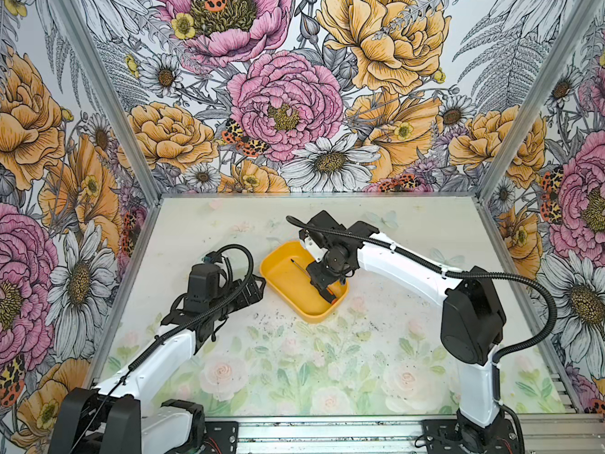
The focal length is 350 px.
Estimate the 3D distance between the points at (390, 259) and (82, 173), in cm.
79.5
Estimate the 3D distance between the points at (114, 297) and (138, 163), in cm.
43.3
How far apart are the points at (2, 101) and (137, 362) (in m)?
0.554
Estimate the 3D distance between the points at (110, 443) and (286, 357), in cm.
50.4
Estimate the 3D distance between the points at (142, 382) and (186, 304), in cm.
21.8
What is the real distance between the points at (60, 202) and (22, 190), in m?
0.107
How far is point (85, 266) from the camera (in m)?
0.891
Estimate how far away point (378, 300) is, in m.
0.979
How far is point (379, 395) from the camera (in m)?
0.818
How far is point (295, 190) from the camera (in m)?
1.267
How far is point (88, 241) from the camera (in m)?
0.903
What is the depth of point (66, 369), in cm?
81.8
